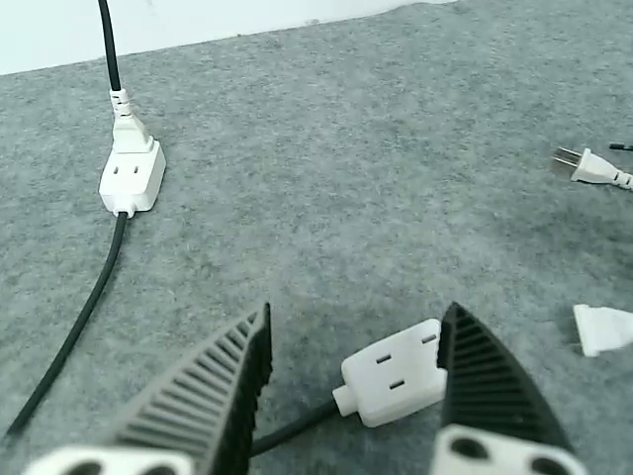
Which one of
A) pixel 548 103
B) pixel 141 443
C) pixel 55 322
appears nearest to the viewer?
pixel 141 443

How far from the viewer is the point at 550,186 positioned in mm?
263

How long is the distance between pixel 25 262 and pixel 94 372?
0.08 meters

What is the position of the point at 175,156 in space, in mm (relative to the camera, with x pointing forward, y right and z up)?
(276, -81, 48)

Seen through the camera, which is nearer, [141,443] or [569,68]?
[141,443]

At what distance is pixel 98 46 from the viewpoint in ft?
1.17

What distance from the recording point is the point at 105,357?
207mm

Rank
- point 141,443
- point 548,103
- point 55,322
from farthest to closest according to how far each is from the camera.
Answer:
1. point 548,103
2. point 55,322
3. point 141,443

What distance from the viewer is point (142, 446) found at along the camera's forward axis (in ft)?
0.25

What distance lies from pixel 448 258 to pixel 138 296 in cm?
16.0

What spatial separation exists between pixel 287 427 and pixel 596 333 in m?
0.15

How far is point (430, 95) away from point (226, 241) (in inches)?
6.62

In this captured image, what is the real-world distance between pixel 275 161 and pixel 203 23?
0.16 metres

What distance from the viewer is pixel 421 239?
242 millimetres

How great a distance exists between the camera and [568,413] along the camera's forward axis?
199 mm

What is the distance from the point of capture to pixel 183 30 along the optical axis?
0.36m

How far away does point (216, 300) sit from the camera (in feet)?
0.73

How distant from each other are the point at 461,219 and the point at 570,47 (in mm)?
187

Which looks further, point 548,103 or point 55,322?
point 548,103

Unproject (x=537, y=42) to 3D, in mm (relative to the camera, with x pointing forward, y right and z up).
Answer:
(331, 169, 141)

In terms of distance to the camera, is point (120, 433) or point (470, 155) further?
point (470, 155)

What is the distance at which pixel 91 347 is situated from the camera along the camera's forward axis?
0.21 m

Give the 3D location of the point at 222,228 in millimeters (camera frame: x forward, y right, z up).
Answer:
(246, -47, 3)
